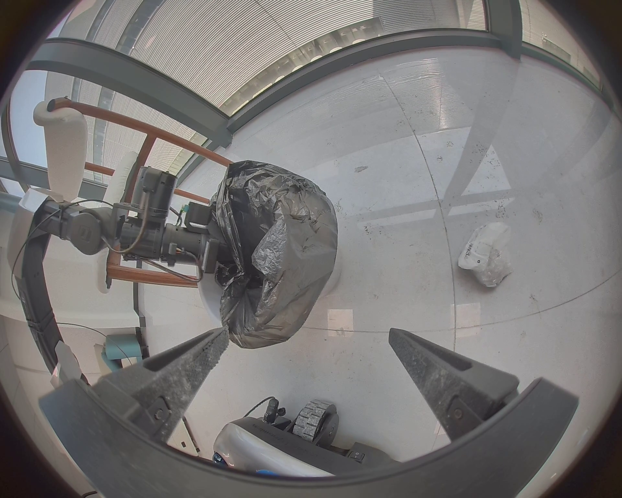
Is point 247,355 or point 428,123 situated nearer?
point 428,123

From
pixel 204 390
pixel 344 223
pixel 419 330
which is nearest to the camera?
pixel 419 330

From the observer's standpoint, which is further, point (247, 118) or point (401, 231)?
point (247, 118)

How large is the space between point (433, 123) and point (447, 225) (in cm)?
29.0

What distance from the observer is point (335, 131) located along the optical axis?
46.0 cm

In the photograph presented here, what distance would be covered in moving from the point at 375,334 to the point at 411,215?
0.27 metres

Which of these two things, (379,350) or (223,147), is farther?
(223,147)

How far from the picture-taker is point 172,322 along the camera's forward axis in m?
0.89

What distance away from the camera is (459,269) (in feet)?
0.87

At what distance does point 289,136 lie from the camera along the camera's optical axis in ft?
1.81

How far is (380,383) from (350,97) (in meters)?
0.83

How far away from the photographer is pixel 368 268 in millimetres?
364

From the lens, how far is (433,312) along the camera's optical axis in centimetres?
27.8

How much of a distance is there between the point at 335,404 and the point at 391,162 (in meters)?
0.63

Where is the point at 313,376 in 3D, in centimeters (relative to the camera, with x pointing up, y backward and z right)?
(-32.5, -37.5, 1.1)

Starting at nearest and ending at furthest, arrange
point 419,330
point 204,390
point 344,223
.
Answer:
point 419,330, point 344,223, point 204,390

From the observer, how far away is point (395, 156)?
366 millimetres

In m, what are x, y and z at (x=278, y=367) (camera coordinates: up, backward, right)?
(-0.341, -0.429, -0.091)

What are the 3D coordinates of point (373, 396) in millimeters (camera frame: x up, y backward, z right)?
(-332, -295, 145)

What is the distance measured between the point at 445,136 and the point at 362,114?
255mm

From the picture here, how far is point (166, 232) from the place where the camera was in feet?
0.61

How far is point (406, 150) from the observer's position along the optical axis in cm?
35.2

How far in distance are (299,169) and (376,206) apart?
0.911 ft
